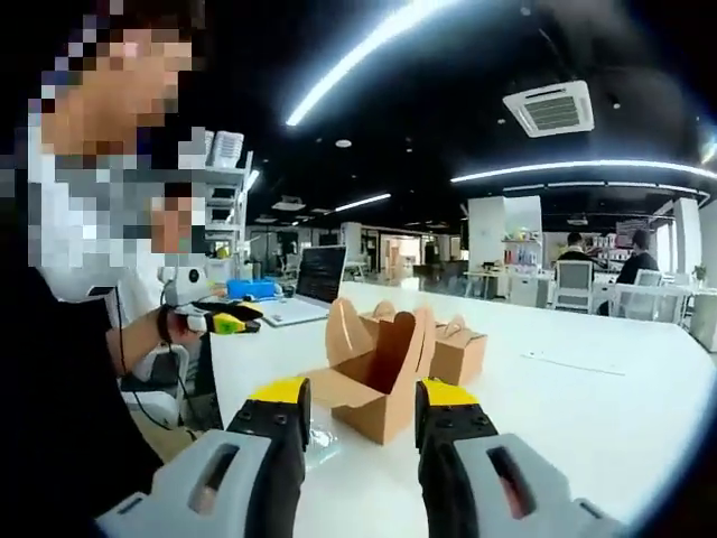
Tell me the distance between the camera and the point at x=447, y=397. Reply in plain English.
The estimated depth of the point at x=447, y=397 from the camera is 8.8 centimetres.
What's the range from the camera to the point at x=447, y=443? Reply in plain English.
From where the picture was taken, the point at x=447, y=443 is about 5.8 centimetres away.
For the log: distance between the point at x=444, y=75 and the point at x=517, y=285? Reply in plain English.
As the crow flies, the point at x=444, y=75 to the point at x=517, y=285 is 268.3 centimetres.
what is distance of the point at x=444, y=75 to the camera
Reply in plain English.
The camera is separated from the point at x=444, y=75 by 155.1 centimetres.
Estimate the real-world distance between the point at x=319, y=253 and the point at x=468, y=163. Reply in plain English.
Measured in 3D, the distance from the point at x=319, y=253 to the point at x=468, y=163 is 351.5 centimetres.
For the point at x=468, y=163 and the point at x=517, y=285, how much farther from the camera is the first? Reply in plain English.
The offset in depth of the point at x=468, y=163 relative to the point at x=517, y=285 is 65.6 centimetres.
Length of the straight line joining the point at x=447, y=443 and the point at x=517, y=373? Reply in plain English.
The vector from the point at x=447, y=443 to the point at x=517, y=373 has a length of 44.4 centimetres.
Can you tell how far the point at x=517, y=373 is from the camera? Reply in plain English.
Along the camera's viewing axis, the point at x=517, y=373 is 36.7 centimetres out.
